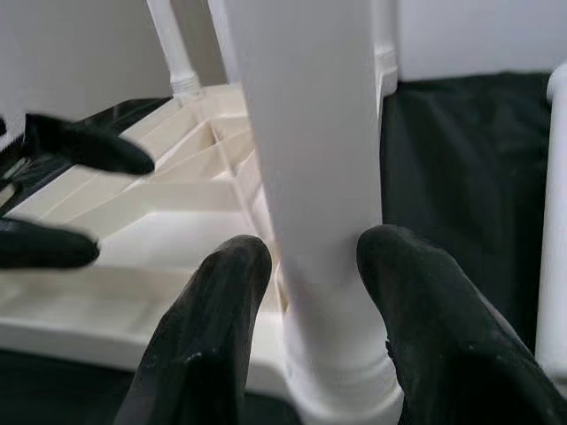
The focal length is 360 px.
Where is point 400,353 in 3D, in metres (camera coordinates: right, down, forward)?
(0.022, 0.028, 0.069)

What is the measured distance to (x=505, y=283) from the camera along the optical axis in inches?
7.40

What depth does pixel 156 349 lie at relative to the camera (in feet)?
0.204

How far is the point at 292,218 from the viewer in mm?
100

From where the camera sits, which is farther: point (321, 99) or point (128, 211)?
point (128, 211)

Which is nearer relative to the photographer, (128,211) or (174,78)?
(128,211)

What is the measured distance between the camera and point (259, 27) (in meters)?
0.079

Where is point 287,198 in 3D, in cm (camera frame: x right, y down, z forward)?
(0.1, -0.3, 9.8)

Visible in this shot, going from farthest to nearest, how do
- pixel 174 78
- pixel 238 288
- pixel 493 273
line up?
pixel 174 78, pixel 493 273, pixel 238 288

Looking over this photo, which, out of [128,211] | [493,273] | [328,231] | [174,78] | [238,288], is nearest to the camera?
[238,288]

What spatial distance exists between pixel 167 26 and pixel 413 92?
0.355m

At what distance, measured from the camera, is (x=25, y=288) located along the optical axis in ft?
0.727

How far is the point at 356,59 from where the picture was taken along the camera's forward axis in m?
0.085

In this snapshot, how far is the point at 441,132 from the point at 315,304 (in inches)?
11.91

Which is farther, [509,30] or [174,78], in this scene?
[174,78]

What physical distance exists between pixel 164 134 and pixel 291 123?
1.264 feet

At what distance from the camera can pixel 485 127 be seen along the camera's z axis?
1.156 feet

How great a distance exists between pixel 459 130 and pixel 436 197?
133mm

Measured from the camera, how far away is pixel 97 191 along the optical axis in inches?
12.29

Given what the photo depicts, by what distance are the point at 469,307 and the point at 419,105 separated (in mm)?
415

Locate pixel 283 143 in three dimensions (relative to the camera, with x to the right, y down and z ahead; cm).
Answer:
(0.0, -1.6, 9.1)

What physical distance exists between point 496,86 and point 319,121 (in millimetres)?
443

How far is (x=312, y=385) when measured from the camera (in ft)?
0.419
